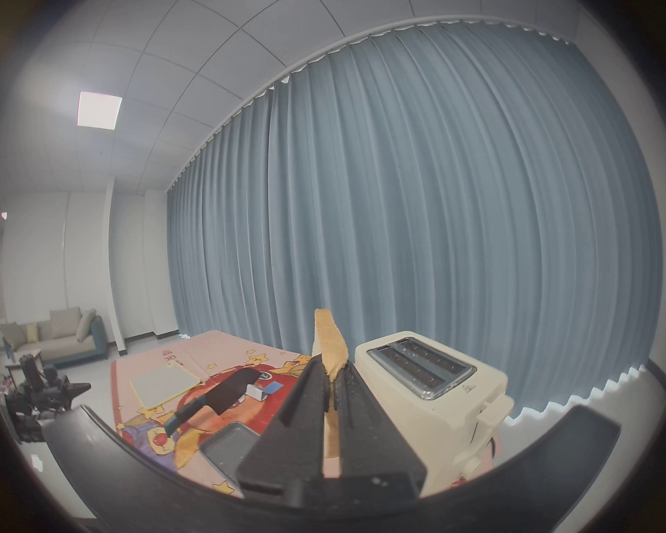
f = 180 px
Judging from the image, how far is the surface at [235, 259] from the surface at [425, 367], in feet? Reply in plain English.
Answer:
Approximately 5.6ft.
At what distance from the camera does the surface at [170, 221] appear, in feet? Reply in plain English.
Answer:
It's 8.4ft away.
Check: the surface at [328, 184] nearer than 5ft to camera? (Y/N)
Answer:
Y
What's the depth of the surface at [425, 367] in this frame, in feet? Reply in plain English.
Answer:
That's 0.7ft.
Tell me: the surface at [235, 259] or the surface at [305, 134], which is nearer the camera? Reply in plain English.
Answer:
The surface at [305, 134] is closer.
What's the as-the-crow-flies distance from the surface at [328, 184] to the surface at [250, 249], in feet? Reply in plain English.
Answer:
It's about 2.6ft.
Estimate the camera's range to the surface at [250, 249]. Use feet. Reply in plain English.
Answer:
4.5ft, roughly.
